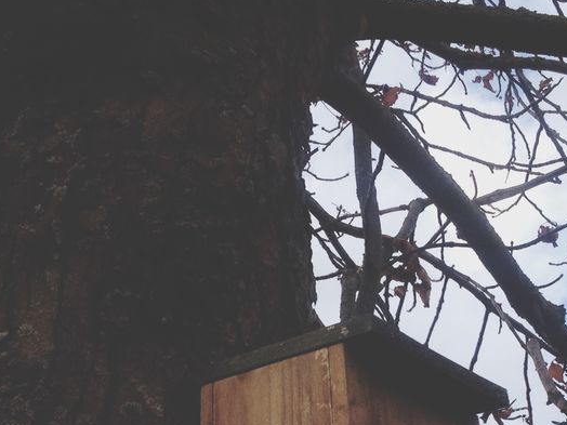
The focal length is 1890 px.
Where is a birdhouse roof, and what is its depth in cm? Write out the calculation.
Position in the image: (385, 363)
Edge pixels: (225, 361), (504, 388)
Apparent span = sqrt((504 - 225)**2 + (388 - 361)**2) = 280 px
Real span ~ 19.2 cm
Distance = focal length * real span / apparent span = 1890 * 19.2 / 280 = 129.6 cm
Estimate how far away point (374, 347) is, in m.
1.260
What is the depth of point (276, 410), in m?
1.241
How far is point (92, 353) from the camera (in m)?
1.228
